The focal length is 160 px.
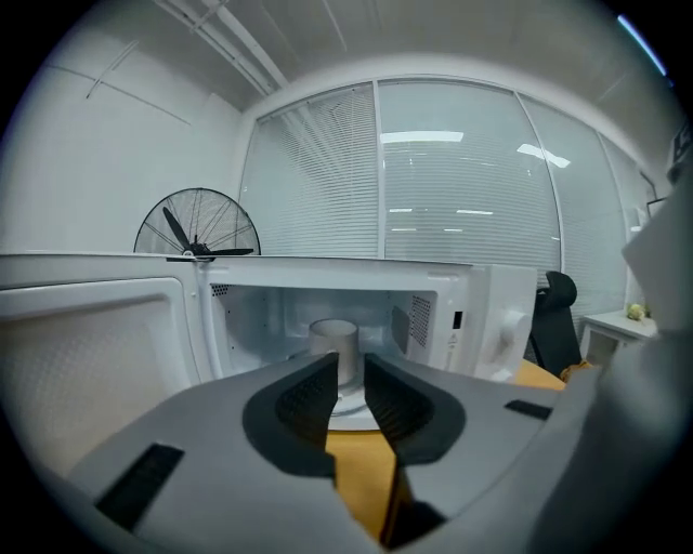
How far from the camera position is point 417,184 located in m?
0.743

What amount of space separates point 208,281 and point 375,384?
0.212m

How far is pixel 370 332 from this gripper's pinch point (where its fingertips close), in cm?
34.3

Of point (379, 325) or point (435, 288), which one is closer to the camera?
point (435, 288)

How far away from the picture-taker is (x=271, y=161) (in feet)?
3.253

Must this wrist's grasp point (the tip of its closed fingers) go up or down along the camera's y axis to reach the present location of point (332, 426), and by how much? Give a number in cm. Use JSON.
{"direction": "down", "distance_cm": 15.4}

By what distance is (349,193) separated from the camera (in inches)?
33.53

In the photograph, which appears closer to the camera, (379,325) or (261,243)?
(379,325)

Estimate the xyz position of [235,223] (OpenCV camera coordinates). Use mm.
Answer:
(-642, -301, 798)

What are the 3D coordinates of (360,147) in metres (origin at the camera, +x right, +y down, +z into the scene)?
(0.068, -0.766, 0.823)

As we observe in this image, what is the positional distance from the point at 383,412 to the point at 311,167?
3.810ft

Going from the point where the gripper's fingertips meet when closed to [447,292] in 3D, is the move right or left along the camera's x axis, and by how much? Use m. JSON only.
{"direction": "right", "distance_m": 0.106}

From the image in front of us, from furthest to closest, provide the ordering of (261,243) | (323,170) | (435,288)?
(261,243) > (323,170) > (435,288)

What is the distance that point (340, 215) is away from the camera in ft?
2.854

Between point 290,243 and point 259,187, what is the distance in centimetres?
54.2

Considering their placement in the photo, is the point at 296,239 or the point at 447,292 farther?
the point at 296,239

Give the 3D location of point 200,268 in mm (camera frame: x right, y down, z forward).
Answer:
(-177, -9, 156)

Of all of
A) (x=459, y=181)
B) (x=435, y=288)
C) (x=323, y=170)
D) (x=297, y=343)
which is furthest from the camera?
(x=323, y=170)

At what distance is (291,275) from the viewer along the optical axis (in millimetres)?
169

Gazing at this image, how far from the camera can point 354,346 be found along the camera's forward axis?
241mm

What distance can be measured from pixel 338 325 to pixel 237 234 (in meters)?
0.876

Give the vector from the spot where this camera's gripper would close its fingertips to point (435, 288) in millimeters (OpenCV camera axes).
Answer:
(90, -40, 60)

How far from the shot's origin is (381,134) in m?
0.771

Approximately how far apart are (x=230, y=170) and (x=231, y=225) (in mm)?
761

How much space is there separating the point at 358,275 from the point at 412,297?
4.99 inches

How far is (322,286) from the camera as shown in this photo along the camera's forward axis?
170mm

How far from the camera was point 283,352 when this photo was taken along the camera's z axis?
341mm
